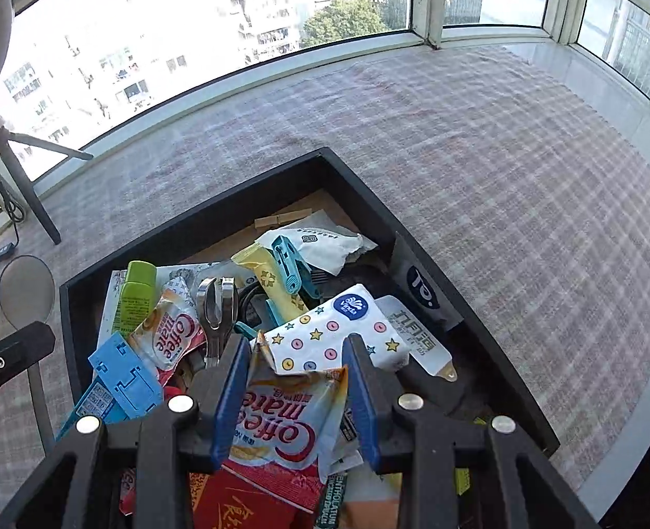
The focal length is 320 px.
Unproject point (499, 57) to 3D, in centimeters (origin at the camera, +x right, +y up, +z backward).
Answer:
(43.2, 48.5, -56.7)

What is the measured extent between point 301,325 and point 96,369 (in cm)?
17.0

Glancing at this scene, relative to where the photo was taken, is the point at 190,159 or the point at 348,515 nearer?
the point at 348,515

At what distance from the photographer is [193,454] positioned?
62mm

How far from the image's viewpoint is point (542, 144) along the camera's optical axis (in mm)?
400

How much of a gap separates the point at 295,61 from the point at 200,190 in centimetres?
32.8

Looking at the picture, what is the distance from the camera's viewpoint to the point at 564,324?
263 mm

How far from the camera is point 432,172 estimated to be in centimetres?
36.8

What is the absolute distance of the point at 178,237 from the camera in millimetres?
297

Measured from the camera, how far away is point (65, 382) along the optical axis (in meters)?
0.242

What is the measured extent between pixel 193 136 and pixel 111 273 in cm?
25.7

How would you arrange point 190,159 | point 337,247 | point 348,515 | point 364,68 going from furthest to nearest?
point 364,68 → point 190,159 → point 337,247 → point 348,515

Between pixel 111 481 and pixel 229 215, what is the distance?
0.929ft

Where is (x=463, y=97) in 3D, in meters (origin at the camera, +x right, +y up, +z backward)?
(0.243, 0.281, -0.459)

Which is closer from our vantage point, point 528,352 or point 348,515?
point 348,515

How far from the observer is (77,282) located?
25.9 cm

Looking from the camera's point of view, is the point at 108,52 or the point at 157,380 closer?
the point at 157,380

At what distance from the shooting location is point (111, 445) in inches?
2.30

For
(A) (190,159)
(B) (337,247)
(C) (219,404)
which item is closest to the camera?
(C) (219,404)

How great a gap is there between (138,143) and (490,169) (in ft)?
1.751

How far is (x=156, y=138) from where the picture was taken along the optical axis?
436mm

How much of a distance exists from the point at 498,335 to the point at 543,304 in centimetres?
6.8

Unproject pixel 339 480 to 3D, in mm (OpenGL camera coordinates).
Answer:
(11, -128, -160)
